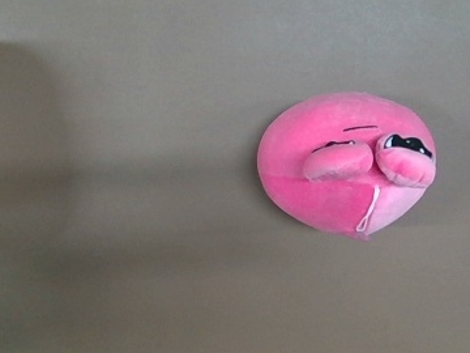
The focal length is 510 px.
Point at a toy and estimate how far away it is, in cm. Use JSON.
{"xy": [345, 160], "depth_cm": 42.5}
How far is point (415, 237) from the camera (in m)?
0.64
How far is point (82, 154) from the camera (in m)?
0.63
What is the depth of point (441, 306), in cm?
65.7
